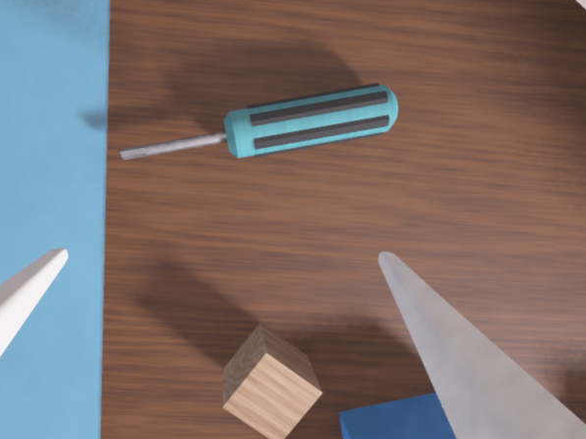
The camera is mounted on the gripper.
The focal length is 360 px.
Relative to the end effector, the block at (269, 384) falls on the right.
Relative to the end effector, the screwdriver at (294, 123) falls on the right.
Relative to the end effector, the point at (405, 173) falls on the right.
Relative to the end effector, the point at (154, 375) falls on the left.
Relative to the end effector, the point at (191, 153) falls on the left.
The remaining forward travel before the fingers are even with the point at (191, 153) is 2.5 in.
